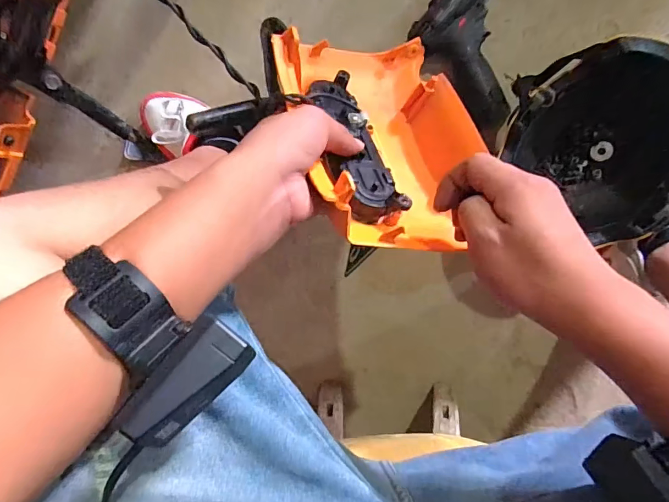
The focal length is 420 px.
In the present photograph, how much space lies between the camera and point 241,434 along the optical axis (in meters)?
0.276

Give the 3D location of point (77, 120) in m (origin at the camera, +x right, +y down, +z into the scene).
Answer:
(-0.401, -0.202, 0.654)

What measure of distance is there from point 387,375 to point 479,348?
15.8 centimetres

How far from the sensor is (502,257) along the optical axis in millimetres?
253

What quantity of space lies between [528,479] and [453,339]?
0.388 m

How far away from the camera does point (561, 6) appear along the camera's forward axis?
2.048 ft

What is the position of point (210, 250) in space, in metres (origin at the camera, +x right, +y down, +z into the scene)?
(-0.073, 0.000, 0.246)

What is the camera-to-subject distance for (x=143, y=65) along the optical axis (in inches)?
26.44

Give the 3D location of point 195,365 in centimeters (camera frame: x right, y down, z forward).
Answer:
(-7.2, 6.0, 21.7)

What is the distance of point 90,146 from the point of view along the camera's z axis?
26.65 inches

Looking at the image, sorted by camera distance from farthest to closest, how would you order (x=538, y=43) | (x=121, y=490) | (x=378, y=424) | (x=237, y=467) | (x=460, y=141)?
(x=378, y=424), (x=538, y=43), (x=460, y=141), (x=237, y=467), (x=121, y=490)

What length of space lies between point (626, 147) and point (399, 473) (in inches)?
20.28

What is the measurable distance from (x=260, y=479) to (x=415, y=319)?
1.519ft

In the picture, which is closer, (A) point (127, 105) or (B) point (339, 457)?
(B) point (339, 457)

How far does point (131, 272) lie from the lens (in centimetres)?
21.7

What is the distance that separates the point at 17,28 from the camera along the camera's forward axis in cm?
46.5

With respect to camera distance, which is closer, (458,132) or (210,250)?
(210,250)

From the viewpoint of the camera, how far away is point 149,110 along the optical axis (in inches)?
24.43

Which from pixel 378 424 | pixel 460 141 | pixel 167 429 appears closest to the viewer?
pixel 167 429

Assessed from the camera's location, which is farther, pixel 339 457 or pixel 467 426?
pixel 467 426

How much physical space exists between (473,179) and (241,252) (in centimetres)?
15.9

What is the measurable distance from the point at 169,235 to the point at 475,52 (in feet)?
1.791

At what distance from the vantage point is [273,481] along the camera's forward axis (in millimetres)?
277
